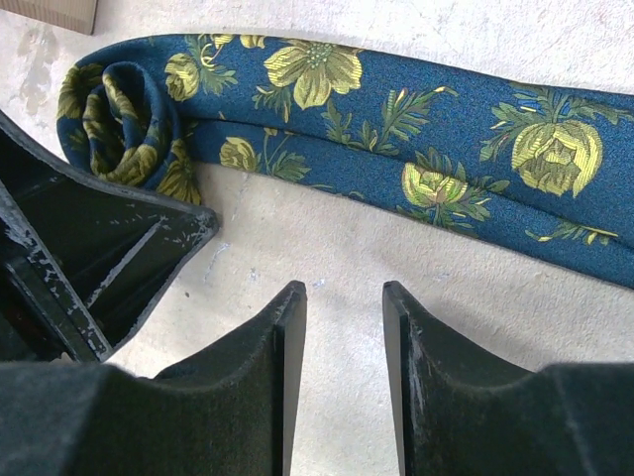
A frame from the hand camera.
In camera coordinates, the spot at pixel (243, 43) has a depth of 17.9 cm.
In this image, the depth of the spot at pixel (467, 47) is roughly 14.5 cm.
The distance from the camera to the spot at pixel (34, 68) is 29.1 cm.
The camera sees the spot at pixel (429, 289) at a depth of 16.3 cm.
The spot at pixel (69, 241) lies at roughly 14.9 cm from the camera.
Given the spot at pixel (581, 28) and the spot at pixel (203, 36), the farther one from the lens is the spot at pixel (203, 36).
